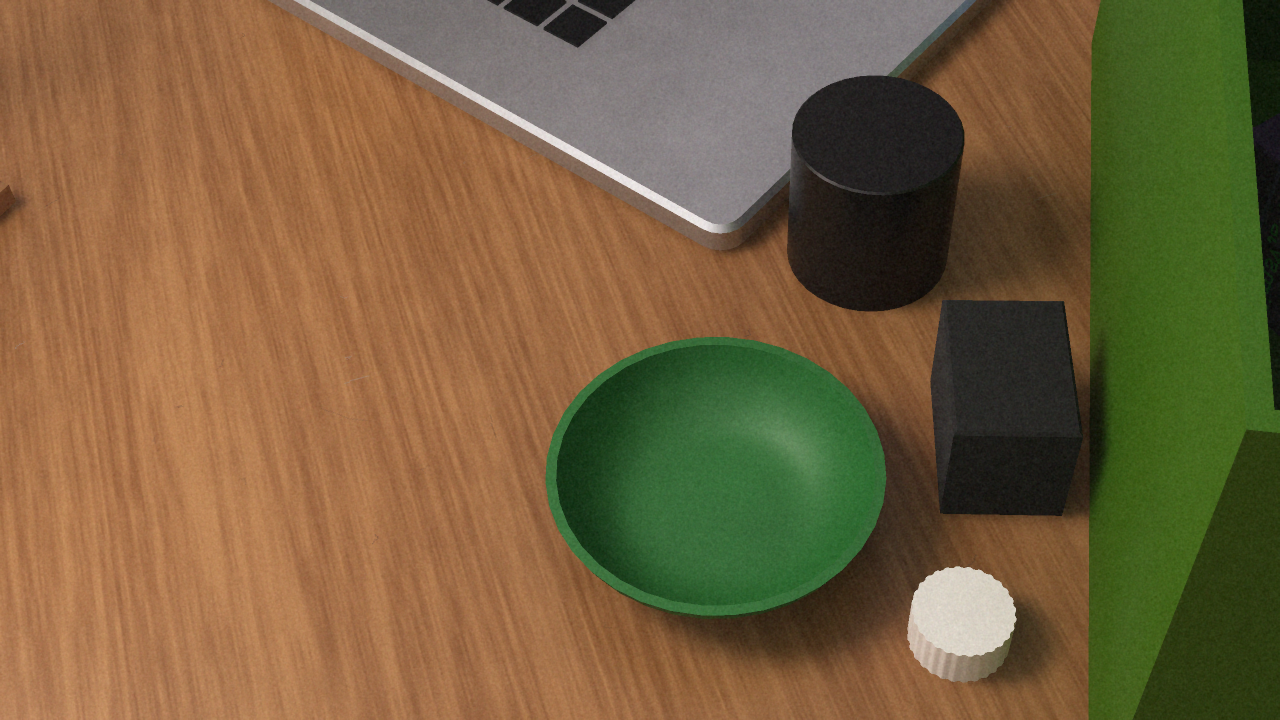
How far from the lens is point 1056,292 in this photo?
54.9 cm

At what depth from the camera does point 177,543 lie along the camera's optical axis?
19.74 inches

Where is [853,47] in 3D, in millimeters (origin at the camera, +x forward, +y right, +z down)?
(606, 74, -109)

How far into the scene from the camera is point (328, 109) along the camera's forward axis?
0.614m

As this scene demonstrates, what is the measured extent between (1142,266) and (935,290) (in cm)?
11.2

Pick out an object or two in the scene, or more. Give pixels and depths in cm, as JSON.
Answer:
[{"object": "cap", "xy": [961, 624], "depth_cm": 45.9}, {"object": "block", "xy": [1004, 408], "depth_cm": 47.2}]

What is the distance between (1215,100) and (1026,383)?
12.7 cm

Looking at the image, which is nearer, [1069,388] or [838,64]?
[1069,388]

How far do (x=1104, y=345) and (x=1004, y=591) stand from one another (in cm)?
8.4

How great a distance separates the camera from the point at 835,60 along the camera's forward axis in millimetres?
603

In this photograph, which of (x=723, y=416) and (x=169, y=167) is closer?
(x=723, y=416)

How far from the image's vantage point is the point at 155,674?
0.475 meters

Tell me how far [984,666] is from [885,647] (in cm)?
2.7

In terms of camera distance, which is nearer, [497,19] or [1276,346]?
[1276,346]

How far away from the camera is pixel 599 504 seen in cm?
49.4

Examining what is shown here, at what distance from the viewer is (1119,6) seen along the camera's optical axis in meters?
0.550

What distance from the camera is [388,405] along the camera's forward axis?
0.530 metres

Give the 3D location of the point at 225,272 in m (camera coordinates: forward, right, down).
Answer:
(0.567, -0.135, -0.029)
